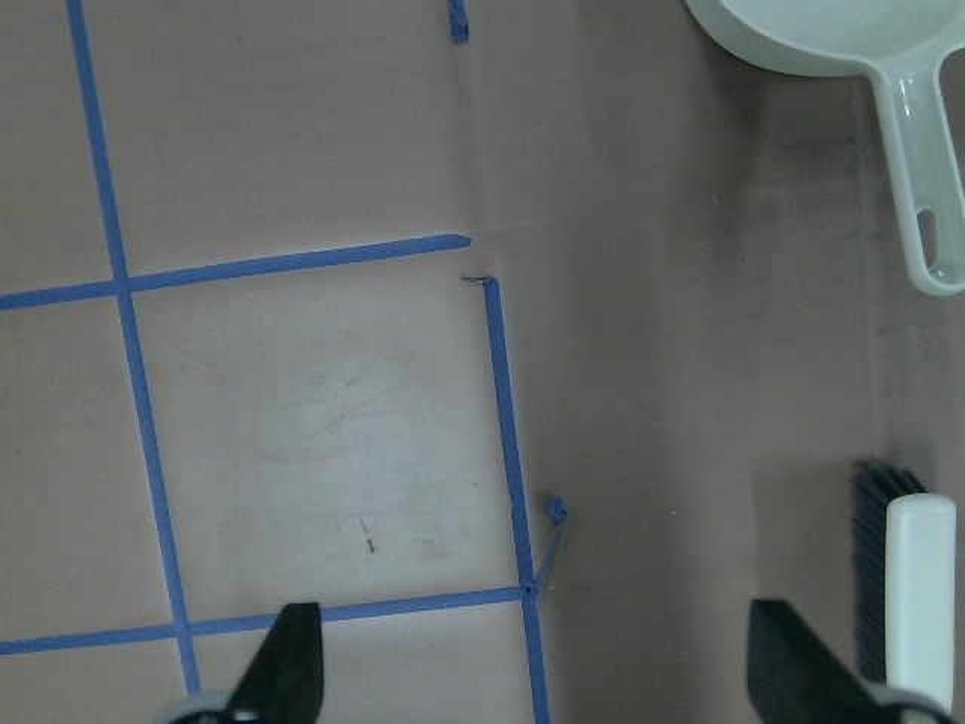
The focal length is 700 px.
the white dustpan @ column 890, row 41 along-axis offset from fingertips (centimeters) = 29.9
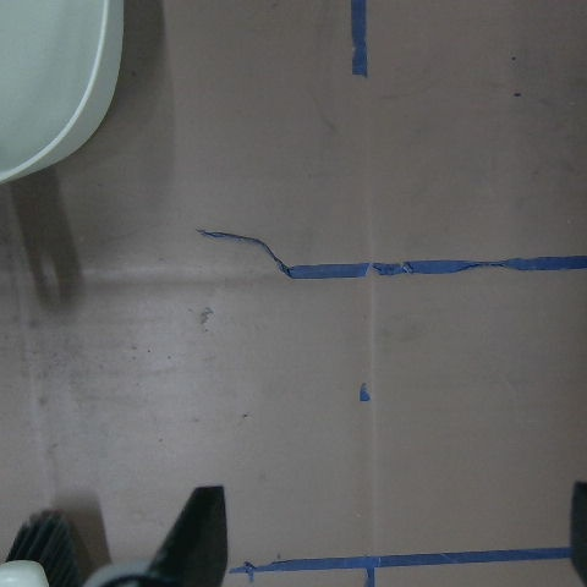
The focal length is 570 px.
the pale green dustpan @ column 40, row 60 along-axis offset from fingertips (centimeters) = 24.2
